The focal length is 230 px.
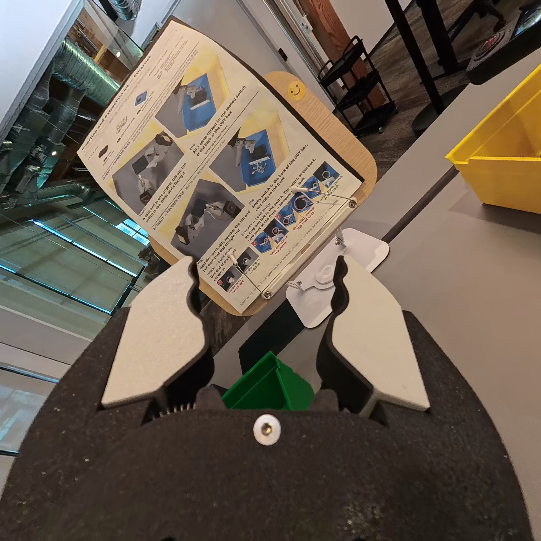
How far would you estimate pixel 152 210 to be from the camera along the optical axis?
1.193 ft

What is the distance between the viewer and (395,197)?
49.1cm

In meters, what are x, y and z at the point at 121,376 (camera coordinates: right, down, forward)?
(-0.041, 0.029, 0.063)

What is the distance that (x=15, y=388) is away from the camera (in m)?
2.254

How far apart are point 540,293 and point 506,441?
0.156 m

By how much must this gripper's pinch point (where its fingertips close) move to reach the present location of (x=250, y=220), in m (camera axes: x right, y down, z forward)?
(-0.031, -0.071, 0.219)

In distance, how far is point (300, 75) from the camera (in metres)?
3.350

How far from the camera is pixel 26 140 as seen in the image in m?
2.621

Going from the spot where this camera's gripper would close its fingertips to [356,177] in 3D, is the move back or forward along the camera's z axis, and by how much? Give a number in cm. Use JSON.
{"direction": "forward", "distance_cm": 20.2}

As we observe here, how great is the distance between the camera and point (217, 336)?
7.668 feet

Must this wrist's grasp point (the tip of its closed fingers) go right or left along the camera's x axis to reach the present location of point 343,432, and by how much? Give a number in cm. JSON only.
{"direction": "right", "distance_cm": 1.7}

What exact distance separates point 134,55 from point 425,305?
383.0 centimetres

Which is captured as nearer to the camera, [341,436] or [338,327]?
[341,436]

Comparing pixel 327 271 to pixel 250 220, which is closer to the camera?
pixel 250 220

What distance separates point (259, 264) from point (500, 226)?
1.114 feet

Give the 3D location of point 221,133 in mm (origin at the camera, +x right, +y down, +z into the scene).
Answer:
(-73, -205, 340)

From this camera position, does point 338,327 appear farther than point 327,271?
No

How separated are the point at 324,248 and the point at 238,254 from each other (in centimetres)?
26.7

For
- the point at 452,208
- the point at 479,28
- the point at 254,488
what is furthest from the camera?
the point at 479,28

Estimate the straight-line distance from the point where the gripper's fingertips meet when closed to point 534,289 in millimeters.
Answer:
310

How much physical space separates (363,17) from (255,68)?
225.1 cm

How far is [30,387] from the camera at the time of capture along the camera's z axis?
2.335 metres

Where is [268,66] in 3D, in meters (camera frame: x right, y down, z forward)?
(-0.022, -2.937, 3.275)

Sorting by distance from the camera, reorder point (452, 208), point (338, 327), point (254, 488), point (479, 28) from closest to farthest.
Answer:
point (254, 488) → point (338, 327) → point (452, 208) → point (479, 28)

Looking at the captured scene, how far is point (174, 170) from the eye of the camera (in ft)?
1.158

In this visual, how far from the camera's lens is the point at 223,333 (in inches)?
90.15

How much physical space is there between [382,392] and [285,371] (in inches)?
11.63
